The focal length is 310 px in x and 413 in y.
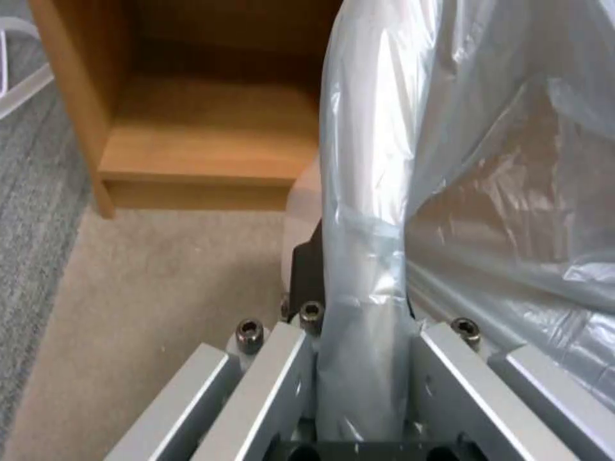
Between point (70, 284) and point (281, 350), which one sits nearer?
point (281, 350)

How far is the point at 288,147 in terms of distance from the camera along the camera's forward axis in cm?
51.5

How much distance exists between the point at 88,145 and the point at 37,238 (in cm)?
13.6

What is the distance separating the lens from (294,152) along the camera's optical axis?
51.2 centimetres

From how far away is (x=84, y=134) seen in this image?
387 millimetres

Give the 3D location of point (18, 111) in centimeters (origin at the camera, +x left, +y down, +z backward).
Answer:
(50.4, -15.3, -54.4)

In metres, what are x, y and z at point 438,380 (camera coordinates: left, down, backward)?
(-0.035, 0.030, -0.083)

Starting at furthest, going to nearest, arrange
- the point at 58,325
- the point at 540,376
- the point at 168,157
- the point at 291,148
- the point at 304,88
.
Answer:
the point at 304,88 > the point at 291,148 > the point at 168,157 > the point at 58,325 > the point at 540,376

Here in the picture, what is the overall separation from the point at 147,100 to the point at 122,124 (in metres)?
0.058

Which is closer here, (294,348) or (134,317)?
(294,348)

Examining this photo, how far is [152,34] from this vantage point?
0.607 m

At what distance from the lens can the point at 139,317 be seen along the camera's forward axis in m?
0.402

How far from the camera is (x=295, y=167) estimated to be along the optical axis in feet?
1.621

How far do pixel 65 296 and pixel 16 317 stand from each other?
5.0 centimetres

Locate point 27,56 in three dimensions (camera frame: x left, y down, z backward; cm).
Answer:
(55.2, -25.4, -61.6)

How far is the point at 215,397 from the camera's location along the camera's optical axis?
8.2 cm

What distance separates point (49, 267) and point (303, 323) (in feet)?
1.508

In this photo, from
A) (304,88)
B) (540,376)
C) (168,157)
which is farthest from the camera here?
(304,88)

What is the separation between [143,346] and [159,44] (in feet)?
1.442

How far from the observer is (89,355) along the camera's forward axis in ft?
1.209

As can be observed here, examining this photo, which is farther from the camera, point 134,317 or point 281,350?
point 134,317

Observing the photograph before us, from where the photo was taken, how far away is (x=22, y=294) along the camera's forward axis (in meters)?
0.393

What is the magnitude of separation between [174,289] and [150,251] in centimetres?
6.2
